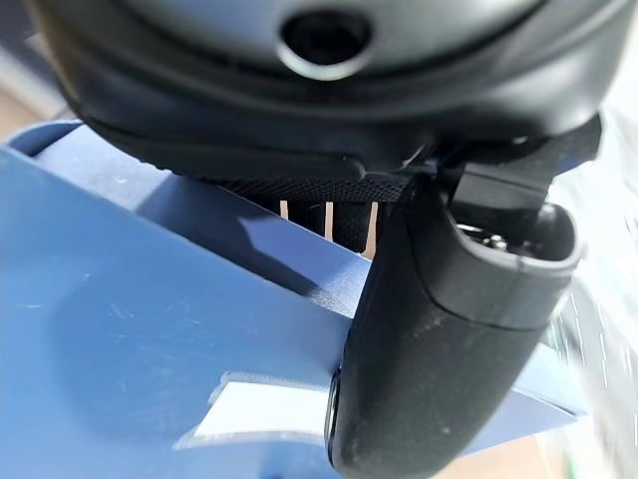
Find the distance between the surface at x=104, y=257 and the camera.
Its depth is about 3.5in.
Depth of the surface at x=194, y=287 from the viewer?
Somewhere near 3.6in.
What's the length of the vector from the surface at x=471, y=361 to the surface at x=104, y=257?
It's about 4.0in.
At what distance from the camera does the surface at x=112, y=156 appear?
Its depth is about 3.4in.
whats closer to the camera the surface at x=335, y=71 or the surface at x=126, y=351
The surface at x=335, y=71 is closest.
